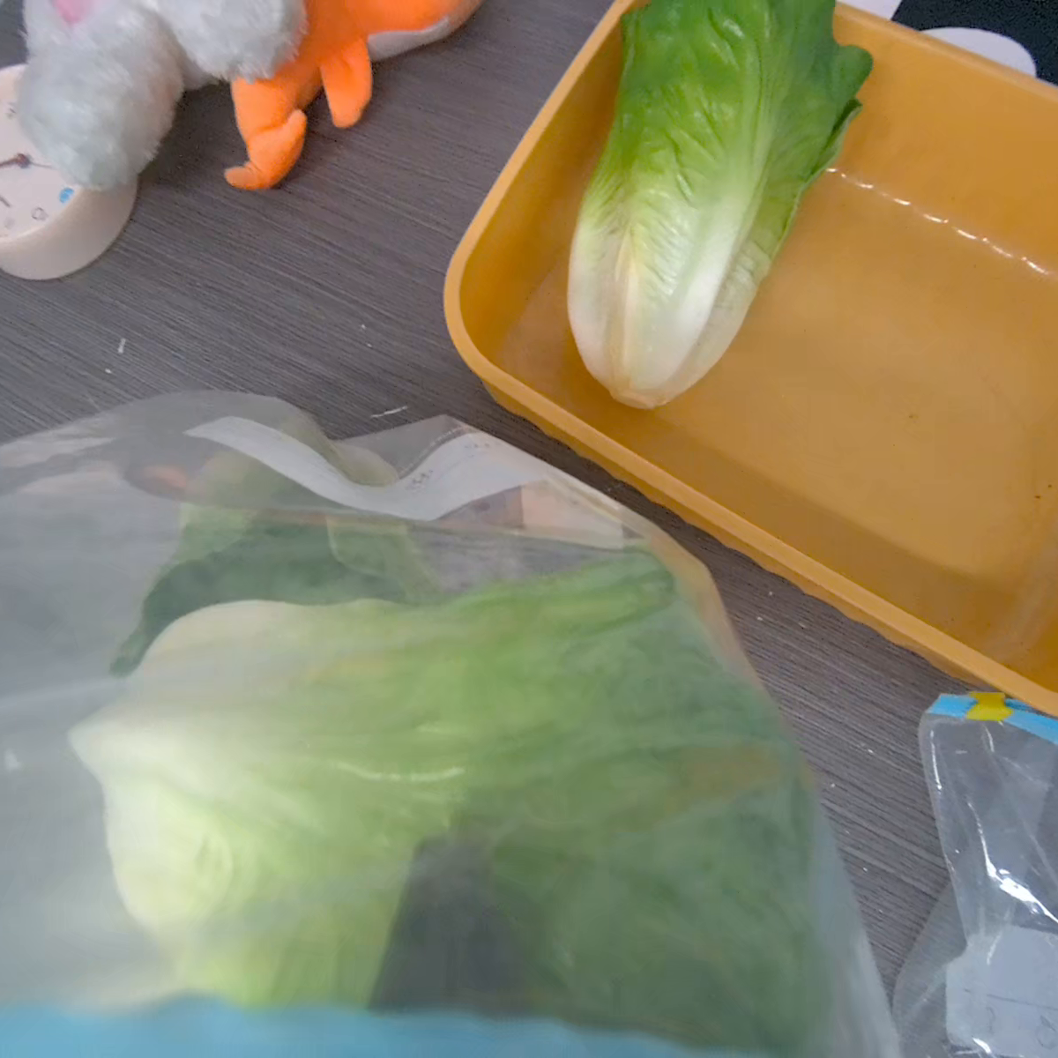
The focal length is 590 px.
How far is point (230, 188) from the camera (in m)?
0.39
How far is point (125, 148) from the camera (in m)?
0.33
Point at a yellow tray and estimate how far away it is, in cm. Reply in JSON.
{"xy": [1024, 566], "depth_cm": 29.3}
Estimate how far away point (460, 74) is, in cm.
38.4
